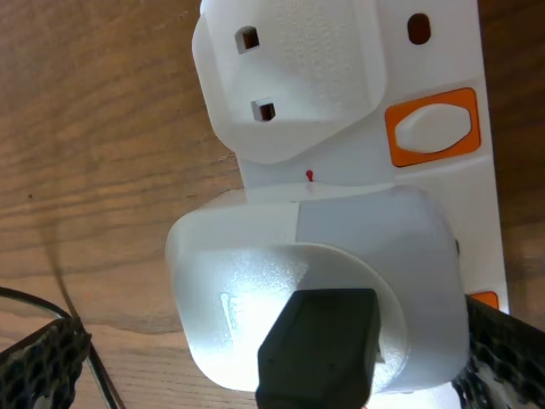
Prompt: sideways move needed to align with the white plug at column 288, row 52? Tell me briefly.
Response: Around 1.1cm to the right.

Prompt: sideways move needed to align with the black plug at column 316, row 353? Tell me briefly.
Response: Around 1.0cm to the right.

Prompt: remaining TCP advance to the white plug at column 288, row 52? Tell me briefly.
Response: Roughly 2.7cm.

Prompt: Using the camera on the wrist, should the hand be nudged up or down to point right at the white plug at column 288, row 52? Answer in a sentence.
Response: It has to go up to point at the white plug at column 288, row 52.

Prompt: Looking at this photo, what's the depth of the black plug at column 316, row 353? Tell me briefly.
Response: Around 5.3cm.

